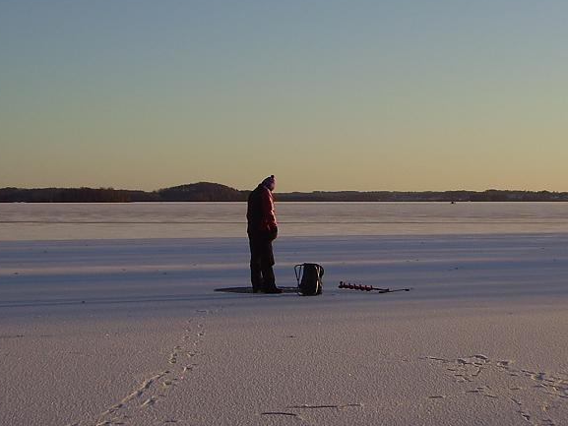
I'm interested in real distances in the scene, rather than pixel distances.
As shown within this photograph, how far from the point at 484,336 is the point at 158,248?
13025 mm

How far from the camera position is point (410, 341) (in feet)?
23.2

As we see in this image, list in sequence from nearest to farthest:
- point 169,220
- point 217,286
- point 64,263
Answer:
point 217,286
point 64,263
point 169,220

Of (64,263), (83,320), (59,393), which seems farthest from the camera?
(64,263)

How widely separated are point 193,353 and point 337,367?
1194 mm

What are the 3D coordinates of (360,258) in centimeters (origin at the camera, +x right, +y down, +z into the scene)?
(152, 89, 1670)

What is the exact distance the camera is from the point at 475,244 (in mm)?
20603

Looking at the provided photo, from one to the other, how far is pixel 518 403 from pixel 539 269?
9.55 meters

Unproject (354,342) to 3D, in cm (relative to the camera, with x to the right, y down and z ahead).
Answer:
(59, 107, 707)

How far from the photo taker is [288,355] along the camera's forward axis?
257 inches

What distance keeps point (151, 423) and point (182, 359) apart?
5.82 ft

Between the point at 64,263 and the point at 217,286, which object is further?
the point at 64,263

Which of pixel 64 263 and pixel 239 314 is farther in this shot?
pixel 64 263

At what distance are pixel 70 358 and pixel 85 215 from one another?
39000mm

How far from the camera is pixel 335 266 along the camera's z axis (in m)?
14.9

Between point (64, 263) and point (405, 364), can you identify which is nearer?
point (405, 364)

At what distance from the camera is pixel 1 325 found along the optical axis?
26.5ft

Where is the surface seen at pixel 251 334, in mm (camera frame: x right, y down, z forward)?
(-284, 1067, 7576)

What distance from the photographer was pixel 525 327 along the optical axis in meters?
7.79

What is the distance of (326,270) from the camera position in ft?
46.3

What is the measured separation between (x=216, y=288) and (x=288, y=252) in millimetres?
6999

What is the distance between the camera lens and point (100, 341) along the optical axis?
23.4 ft

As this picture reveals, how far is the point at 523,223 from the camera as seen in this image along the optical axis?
33483 millimetres
